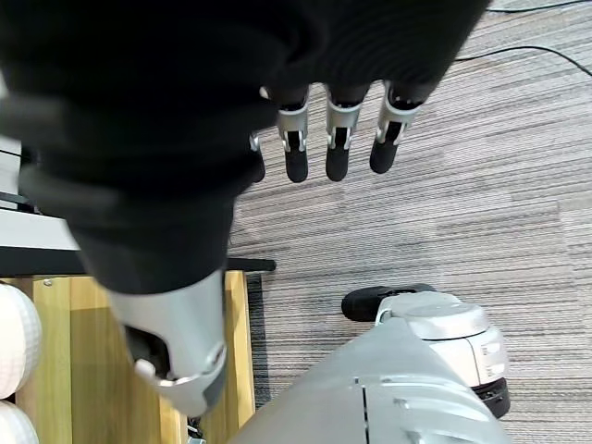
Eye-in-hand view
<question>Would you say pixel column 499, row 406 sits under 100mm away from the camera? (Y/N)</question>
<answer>N</answer>
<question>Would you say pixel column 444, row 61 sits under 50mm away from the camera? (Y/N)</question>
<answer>N</answer>
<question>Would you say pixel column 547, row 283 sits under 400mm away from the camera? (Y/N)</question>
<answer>N</answer>
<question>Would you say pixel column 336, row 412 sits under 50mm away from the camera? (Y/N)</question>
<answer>N</answer>
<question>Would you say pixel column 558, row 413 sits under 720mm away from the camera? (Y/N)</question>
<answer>Y</answer>
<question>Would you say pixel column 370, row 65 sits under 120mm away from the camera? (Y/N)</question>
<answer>Y</answer>
